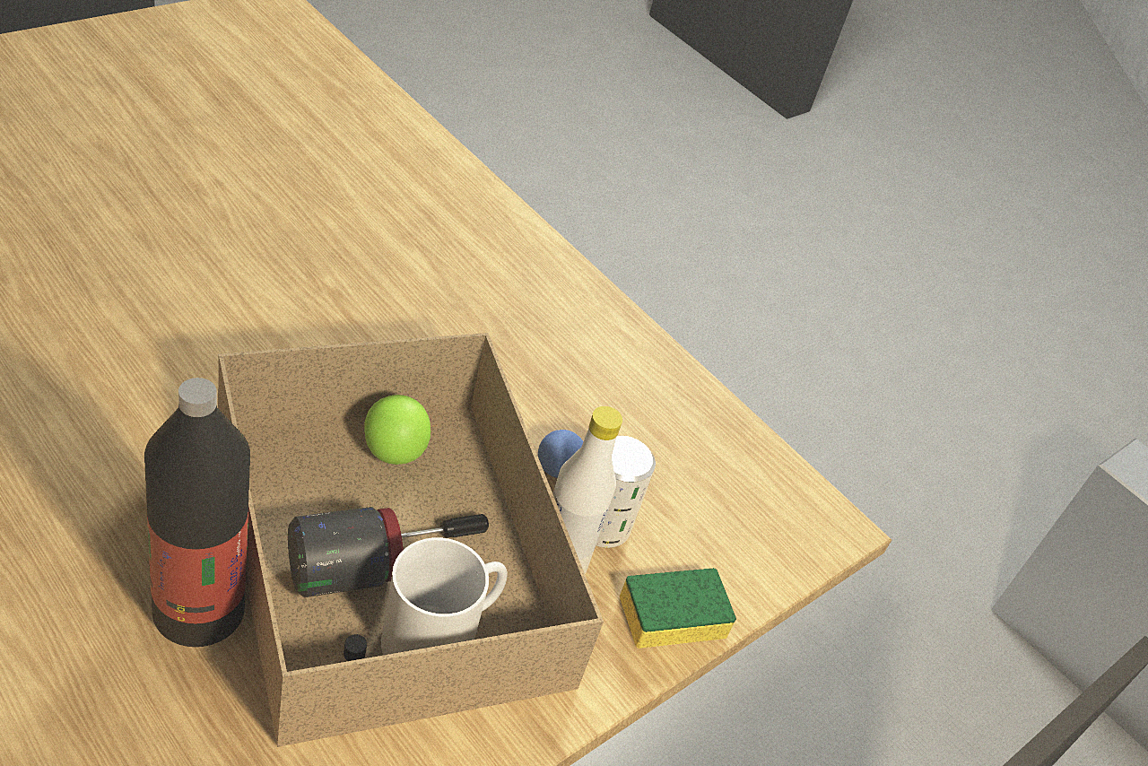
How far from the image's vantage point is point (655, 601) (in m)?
1.322

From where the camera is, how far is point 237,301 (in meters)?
1.566

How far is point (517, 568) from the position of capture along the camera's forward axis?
1359mm

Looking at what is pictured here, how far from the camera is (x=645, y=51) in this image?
3.830m

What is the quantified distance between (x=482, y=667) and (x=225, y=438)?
324 millimetres

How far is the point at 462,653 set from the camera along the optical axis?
3.763 ft

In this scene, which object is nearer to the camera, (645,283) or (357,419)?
(357,419)

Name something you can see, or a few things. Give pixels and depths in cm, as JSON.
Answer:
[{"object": "jar", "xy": [343, 550], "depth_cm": 123.8}, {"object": "sponge", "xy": [676, 607], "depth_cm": 132.2}]

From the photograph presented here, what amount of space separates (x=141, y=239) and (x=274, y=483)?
440 mm

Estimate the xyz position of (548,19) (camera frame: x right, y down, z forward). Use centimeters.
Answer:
(-7.8, -111.4, 384.9)

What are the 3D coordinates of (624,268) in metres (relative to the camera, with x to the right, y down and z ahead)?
(0.123, -0.278, 3.052)

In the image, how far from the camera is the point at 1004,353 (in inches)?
122.84

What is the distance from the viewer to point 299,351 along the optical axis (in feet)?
4.464

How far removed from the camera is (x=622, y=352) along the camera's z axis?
1646mm

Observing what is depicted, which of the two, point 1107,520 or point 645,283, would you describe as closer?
point 1107,520

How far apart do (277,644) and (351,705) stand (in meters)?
0.100

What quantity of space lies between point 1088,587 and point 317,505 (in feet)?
5.148

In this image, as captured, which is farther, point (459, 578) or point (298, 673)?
point (459, 578)
